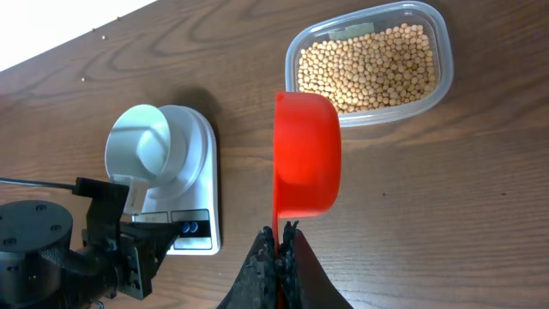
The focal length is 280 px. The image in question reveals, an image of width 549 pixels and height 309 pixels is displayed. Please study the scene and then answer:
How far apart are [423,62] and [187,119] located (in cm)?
30.3

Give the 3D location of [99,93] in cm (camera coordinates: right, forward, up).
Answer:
(-34.6, 55.4, 11.9)

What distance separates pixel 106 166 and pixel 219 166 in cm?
15.4

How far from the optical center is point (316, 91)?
314 millimetres

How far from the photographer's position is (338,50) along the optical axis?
0.314 meters

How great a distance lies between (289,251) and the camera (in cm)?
7.5

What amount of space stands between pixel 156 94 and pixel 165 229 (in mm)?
248

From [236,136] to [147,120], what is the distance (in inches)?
5.10

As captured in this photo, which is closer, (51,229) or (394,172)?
(51,229)

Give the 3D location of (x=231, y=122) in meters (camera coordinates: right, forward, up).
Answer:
(-0.061, 0.418, 0.046)

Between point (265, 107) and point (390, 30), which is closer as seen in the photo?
point (390, 30)

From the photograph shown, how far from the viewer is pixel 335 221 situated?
0.334m

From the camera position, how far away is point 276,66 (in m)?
0.404

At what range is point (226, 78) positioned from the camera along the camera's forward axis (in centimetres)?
43.6

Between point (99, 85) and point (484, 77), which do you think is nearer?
point (484, 77)

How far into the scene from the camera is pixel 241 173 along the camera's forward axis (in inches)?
15.59

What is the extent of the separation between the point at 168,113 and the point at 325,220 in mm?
269

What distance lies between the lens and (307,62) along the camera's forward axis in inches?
12.59

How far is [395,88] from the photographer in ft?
0.920

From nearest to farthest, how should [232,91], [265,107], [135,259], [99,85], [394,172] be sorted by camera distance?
[135,259] < [394,172] < [265,107] < [232,91] < [99,85]

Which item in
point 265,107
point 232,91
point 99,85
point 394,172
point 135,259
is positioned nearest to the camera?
point 135,259

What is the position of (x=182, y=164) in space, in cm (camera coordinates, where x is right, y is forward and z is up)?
(-12.3, 38.3, -1.5)
